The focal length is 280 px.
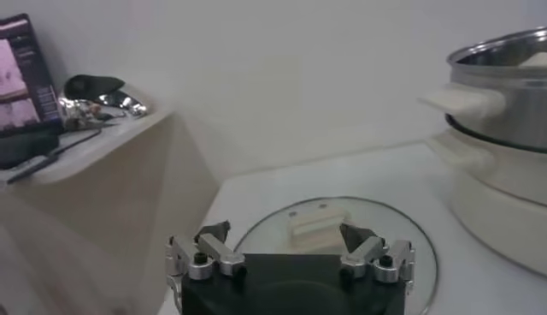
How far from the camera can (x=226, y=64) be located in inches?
24.26

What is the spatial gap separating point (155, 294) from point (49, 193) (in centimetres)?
44.2

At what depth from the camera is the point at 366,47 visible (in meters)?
0.578

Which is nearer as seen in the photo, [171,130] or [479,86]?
[479,86]

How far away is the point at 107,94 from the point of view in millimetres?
591

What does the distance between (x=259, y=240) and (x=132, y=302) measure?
2.497 ft

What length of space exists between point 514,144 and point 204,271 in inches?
11.70

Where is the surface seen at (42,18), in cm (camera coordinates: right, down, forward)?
(-51.1, -30.7, 61.2)

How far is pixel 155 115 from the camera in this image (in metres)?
0.603

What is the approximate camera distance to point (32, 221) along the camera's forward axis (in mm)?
840

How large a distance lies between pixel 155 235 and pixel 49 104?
0.429 metres

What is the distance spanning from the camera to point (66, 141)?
1.716ft

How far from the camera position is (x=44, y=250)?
882 millimetres

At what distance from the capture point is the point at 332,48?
58.5 centimetres

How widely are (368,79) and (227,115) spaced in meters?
0.325

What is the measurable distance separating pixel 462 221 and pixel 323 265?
31.9 cm

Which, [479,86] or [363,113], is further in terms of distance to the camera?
[363,113]

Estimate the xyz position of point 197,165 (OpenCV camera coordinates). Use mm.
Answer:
(-200, 18, 721)

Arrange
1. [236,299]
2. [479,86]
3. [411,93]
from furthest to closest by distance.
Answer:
[411,93], [479,86], [236,299]

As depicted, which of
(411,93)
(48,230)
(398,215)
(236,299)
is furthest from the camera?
(48,230)

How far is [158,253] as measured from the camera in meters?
0.848

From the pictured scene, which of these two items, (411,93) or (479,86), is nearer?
(479,86)

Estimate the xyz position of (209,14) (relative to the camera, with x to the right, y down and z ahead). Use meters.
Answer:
(-0.135, -0.297, 0.580)
